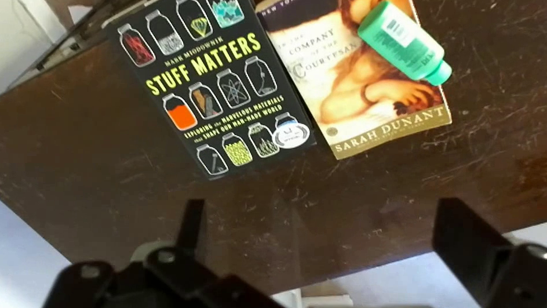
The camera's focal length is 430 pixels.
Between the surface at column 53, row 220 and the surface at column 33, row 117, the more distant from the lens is the surface at column 53, row 220.
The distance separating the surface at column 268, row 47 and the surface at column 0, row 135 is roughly 14 inches.
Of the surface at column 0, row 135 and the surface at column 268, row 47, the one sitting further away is the surface at column 0, row 135.
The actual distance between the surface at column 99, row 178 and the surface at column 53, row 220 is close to 5 inches.
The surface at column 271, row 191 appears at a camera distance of 23 inches.
